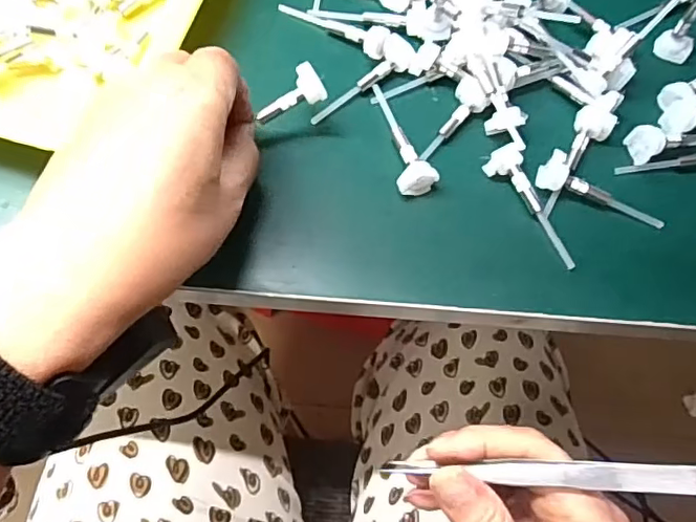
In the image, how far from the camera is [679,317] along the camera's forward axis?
0.280m

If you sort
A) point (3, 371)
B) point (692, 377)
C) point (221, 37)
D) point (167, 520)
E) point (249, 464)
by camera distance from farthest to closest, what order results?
point (692, 377) > point (249, 464) > point (167, 520) > point (221, 37) > point (3, 371)

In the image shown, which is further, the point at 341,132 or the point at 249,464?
the point at 249,464

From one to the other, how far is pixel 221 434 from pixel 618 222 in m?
0.334

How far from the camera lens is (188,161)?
199 mm

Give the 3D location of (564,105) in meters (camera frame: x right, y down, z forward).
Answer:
(0.115, -0.083, 0.313)

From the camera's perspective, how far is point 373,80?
307 mm

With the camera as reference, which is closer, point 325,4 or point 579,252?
point 579,252

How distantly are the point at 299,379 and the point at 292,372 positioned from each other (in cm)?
1.8

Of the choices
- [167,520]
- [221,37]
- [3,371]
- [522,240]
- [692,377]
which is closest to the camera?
[3,371]

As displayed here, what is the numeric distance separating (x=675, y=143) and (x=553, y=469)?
0.176m

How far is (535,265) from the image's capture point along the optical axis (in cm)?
28.3

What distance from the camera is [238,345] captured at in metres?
0.547

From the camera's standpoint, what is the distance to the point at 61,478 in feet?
1.443

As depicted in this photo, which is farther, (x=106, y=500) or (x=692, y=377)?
(x=692, y=377)

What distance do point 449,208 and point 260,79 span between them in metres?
0.120

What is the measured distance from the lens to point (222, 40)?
0.313 metres

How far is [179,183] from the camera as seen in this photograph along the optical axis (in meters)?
0.197

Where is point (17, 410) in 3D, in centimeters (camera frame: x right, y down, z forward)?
(-9.8, 4.4, 17.1)

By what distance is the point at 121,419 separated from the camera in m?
0.455

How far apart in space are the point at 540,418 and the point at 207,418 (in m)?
0.272

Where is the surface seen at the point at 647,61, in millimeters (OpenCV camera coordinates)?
(170, -114, 337)

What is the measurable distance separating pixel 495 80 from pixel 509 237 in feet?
0.267
